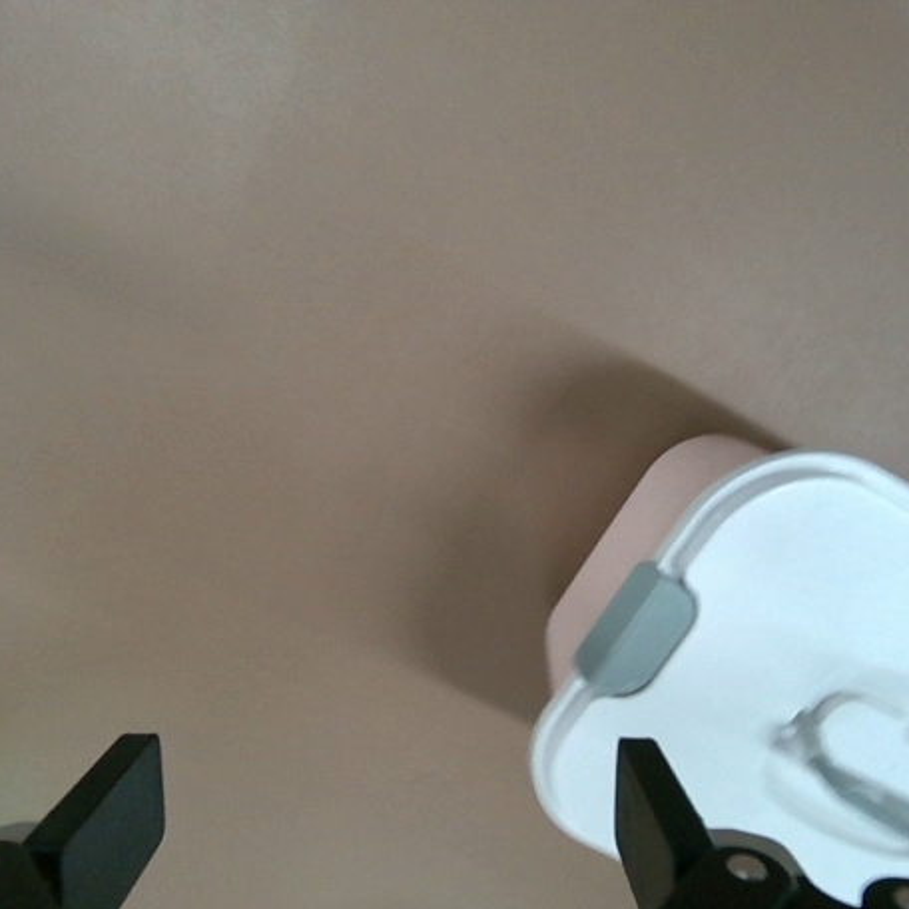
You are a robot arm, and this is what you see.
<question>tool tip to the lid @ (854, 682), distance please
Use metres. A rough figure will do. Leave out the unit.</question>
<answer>0.30</answer>
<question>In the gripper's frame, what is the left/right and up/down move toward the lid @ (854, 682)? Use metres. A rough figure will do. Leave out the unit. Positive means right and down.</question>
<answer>0.21, 0.05</answer>
